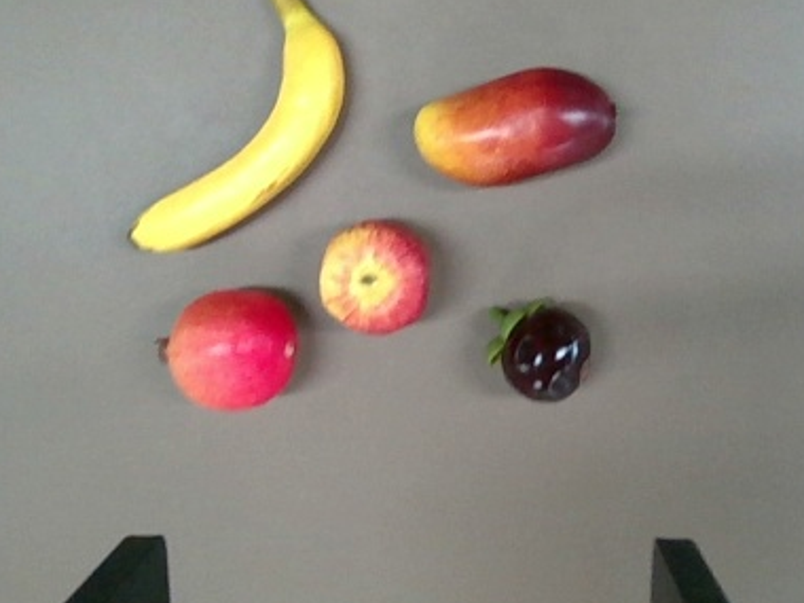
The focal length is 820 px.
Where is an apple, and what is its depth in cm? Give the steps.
Pixel: (377, 276)
Edge pixels: (374, 221), (374, 333)
Size in pixels = 333 − 221 = 112 px
Actual size ≈ 6.8 cm
Distance = focal length × actual size / size in pixels = 820 × 6.8 / 112 = 49.8 cm
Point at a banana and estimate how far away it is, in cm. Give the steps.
Pixel: (265, 144)
Edge pixels: (194, 246), (325, 23)
Size in pixels = √((325 − 194)² + (246 − 23)²) = 259 px
Actual size ≈ 16.4 cm
Distance = focal length × actual size / size in pixels = 820 × 16.4 / 259 = 51.9 cm
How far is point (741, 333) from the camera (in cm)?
55.3
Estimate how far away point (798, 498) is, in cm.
56.8
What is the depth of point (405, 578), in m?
0.584
